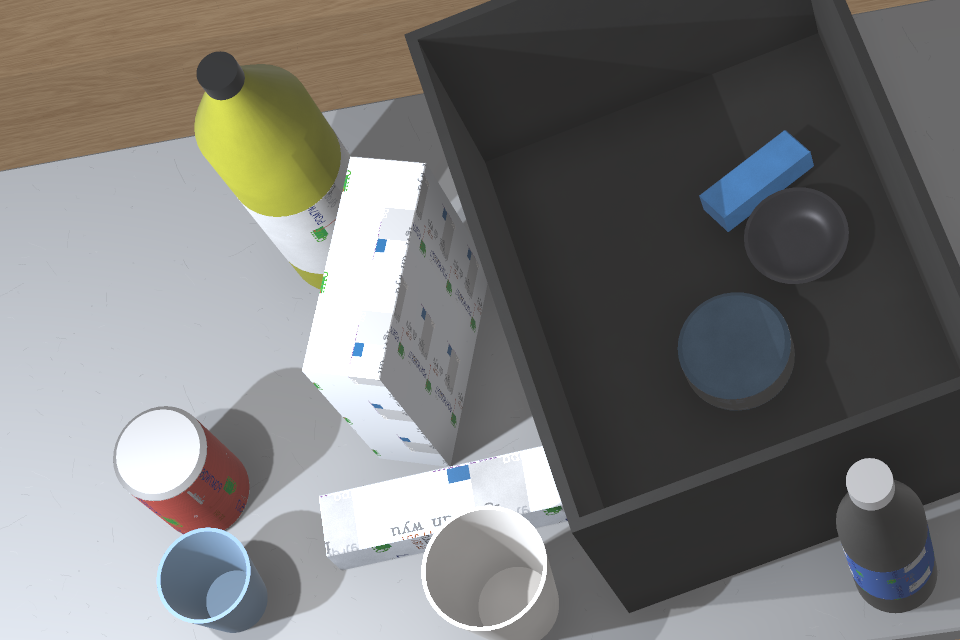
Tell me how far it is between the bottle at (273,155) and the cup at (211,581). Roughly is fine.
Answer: 1 ft
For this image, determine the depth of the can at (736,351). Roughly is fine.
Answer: 6 ft
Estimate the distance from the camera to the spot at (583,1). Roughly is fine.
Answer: 6 ft
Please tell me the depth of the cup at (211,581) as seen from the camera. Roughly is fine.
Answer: 6 ft
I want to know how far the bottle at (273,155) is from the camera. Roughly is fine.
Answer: 6 ft
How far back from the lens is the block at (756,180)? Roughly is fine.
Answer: 6 ft
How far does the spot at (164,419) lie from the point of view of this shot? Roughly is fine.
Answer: 6 ft
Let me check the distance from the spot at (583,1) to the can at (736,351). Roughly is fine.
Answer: 1 ft
